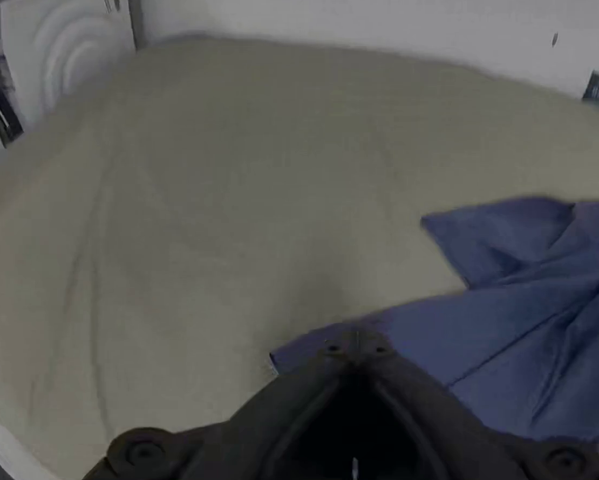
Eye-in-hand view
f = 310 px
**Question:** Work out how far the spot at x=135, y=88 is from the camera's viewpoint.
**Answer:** Around 596 millimetres.

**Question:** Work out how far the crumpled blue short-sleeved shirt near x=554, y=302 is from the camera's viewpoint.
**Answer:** Around 230 millimetres.

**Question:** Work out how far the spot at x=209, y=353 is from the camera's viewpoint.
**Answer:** Around 247 millimetres.

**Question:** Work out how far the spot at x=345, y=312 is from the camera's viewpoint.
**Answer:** Around 266 millimetres.

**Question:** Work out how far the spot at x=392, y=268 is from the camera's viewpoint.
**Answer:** Around 291 millimetres.

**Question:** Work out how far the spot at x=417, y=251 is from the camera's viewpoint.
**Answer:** Around 303 millimetres.

